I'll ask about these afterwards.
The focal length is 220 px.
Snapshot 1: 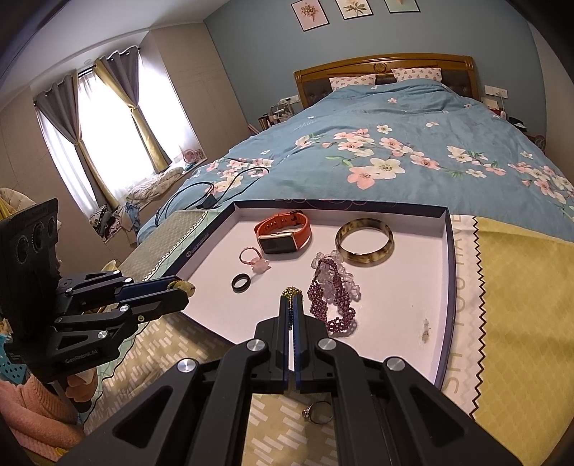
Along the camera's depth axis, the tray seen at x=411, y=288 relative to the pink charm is closer.
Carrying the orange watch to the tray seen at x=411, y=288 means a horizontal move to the right in the frame.
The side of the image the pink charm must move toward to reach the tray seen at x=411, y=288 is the right.
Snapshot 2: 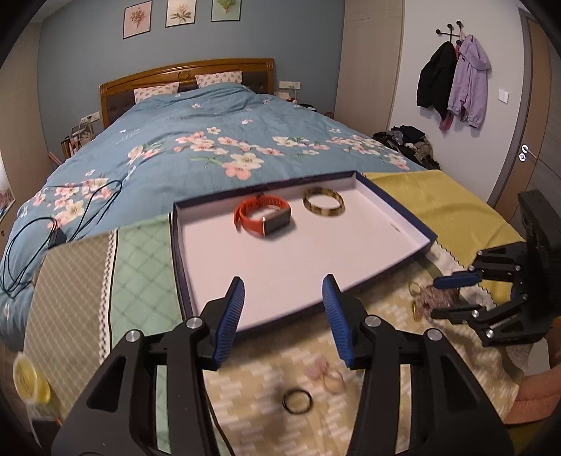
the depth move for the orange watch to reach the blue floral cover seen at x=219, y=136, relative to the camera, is farther
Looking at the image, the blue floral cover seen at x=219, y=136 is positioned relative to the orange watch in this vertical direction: up.
